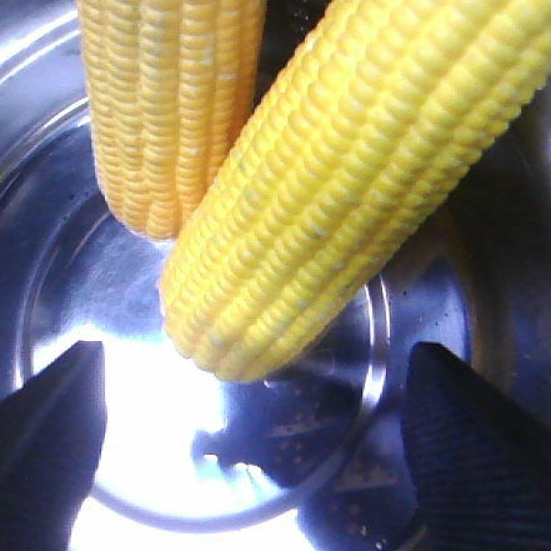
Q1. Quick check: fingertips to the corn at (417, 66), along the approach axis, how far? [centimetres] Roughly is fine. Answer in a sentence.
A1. The forward distance from the fingertips along the tool axis to the corn at (417, 66) is 3cm.

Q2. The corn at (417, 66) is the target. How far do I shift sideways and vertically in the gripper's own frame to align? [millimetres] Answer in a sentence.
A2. In the end effector's frame, pointing the fingers straight at the corn at (417, 66) calls for a shift of 31mm right and 58mm up.

